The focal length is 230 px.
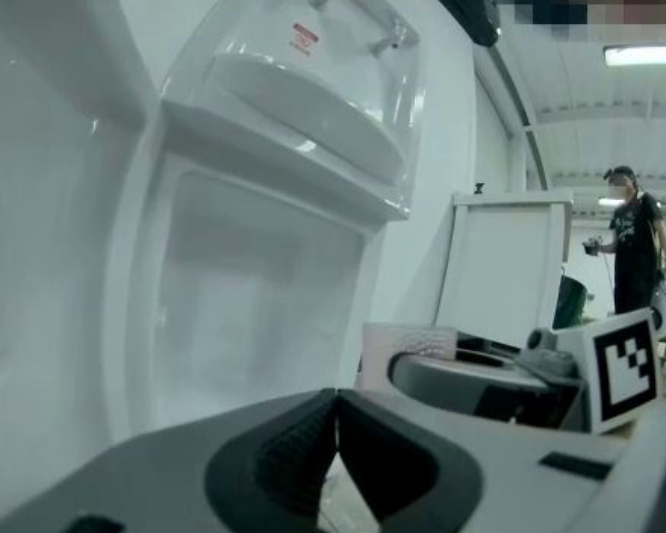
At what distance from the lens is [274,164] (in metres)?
0.206

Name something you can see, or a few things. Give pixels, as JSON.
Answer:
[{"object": "person", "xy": [636, 238]}]

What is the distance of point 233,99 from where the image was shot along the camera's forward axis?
0.146m

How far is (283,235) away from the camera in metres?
0.382

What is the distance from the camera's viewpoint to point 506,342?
716 mm

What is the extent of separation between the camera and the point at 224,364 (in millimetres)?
351

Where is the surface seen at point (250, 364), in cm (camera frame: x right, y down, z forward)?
(-14.8, 17.2, 37.3)

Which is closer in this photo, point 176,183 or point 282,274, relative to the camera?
point 176,183

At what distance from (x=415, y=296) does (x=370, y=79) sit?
737 mm

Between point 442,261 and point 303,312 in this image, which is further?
point 442,261

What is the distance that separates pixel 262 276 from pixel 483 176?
2.053 m

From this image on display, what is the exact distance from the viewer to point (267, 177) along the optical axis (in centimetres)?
21.6

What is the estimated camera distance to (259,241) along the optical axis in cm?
36.5

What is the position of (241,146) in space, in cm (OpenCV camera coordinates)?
(-7.9, -10.4, 17.9)

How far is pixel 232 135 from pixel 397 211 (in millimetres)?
203

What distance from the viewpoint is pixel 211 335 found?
33.6 centimetres

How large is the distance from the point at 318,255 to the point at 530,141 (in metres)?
3.960

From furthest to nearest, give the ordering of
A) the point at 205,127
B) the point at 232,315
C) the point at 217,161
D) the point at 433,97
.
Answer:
1. the point at 433,97
2. the point at 232,315
3. the point at 217,161
4. the point at 205,127
